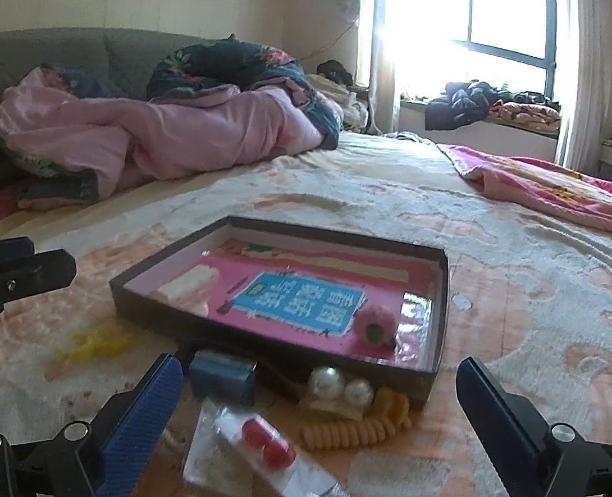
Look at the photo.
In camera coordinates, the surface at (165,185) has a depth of 77 centimetres.
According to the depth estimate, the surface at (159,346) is 27 centimetres from the camera.
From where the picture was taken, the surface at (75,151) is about 64 centimetres away.
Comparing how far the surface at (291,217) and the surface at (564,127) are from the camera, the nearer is the surface at (291,217).
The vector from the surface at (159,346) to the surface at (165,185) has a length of 59 centimetres.
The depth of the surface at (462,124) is 246 centimetres.
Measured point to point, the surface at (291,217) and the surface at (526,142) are 263 centimetres apart.
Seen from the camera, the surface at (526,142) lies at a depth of 230 centimetres.
